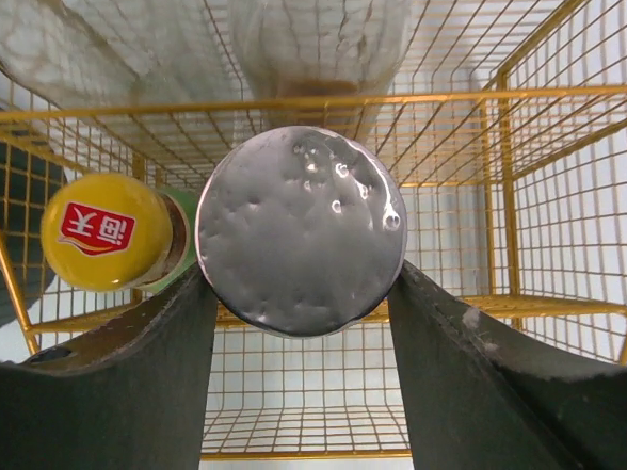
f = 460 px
What depth does the camera see the silver-lidded jar located at (300, 222) at?
[1] 12 cm
[2] 32 cm
[3] 51 cm
[4] 20 cm
Answer:
[1] 12 cm
In this picture, how far from the camera is the small bottle located at (117, 241)?
[1] 17 cm
[2] 12 cm
Answer:
[2] 12 cm
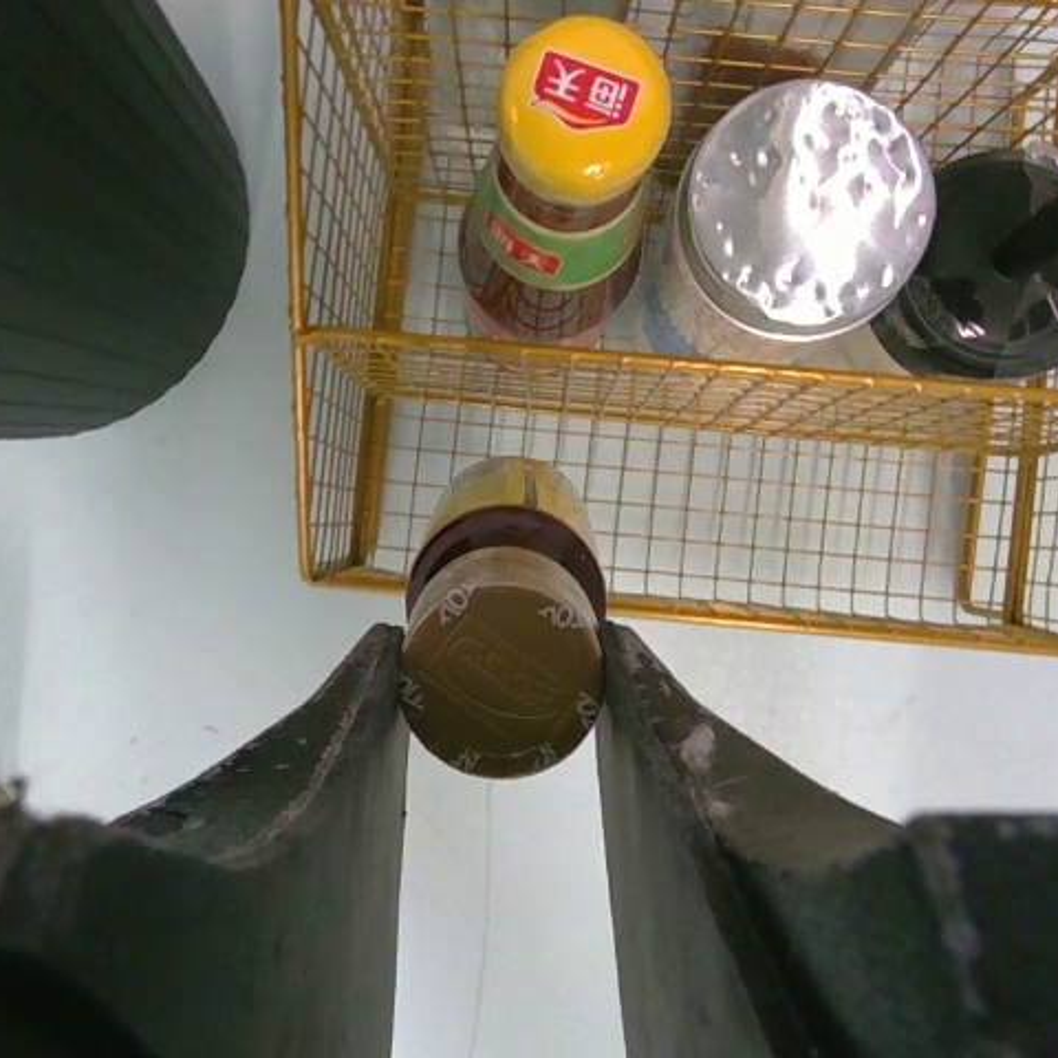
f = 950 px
What depth does the camera see the shaker located at (801, 221) at?
[1] 50 cm
[2] 14 cm
[3] 33 cm
[4] 21 cm
Answer:
[4] 21 cm
In this picture, how far from the camera is the small bottle located at (503, 655)?
[1] 9 cm
[2] 13 cm
Answer:
[2] 13 cm
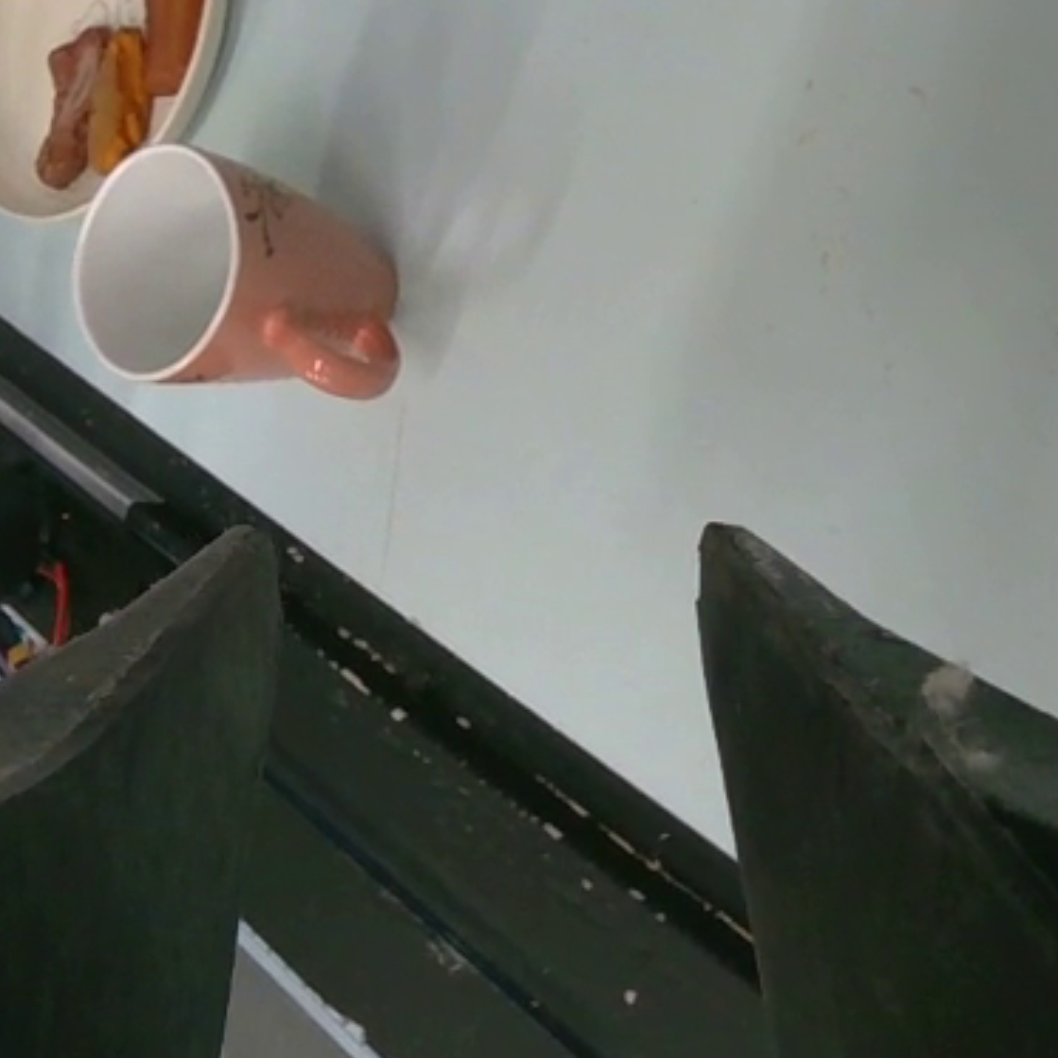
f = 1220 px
What depth does the camera see the mug located at (236, 290) at?
[1] 57 cm
[2] 27 cm
[3] 39 cm
[4] 82 cm
Answer:
[3] 39 cm
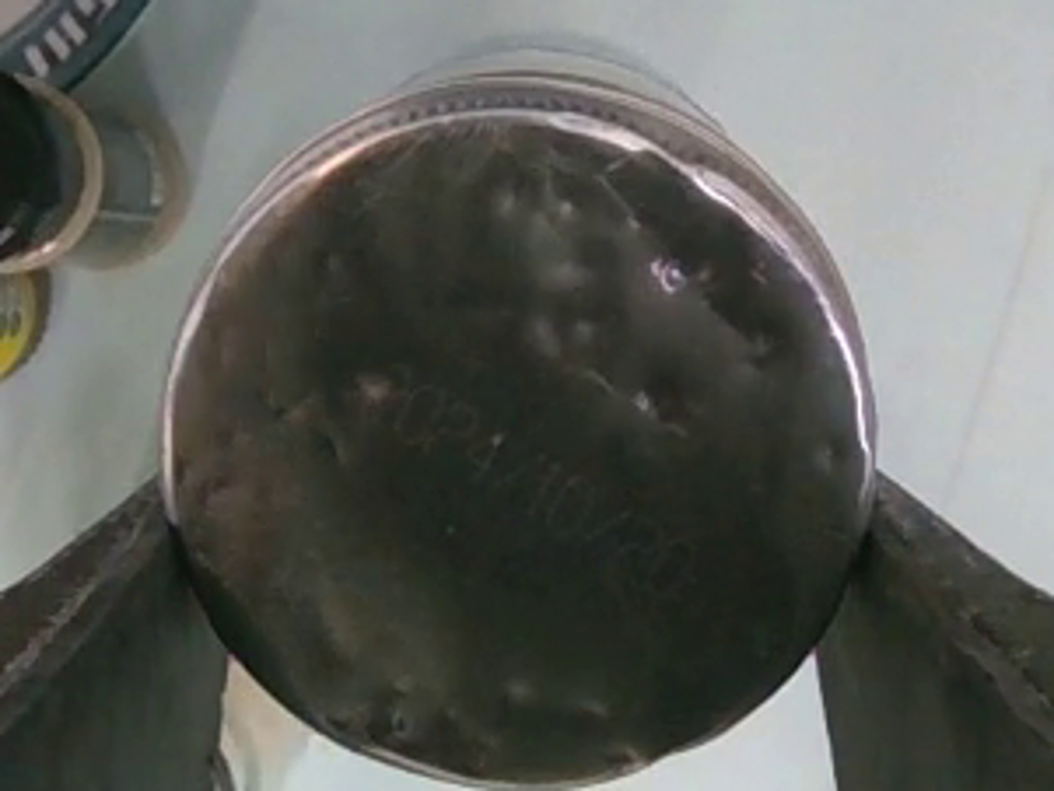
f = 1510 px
What depth does the camera see the black-lidded jar located at (8, 176) at?
[1] 70 cm
[2] 45 cm
[3] 28 cm
Answer:
[3] 28 cm
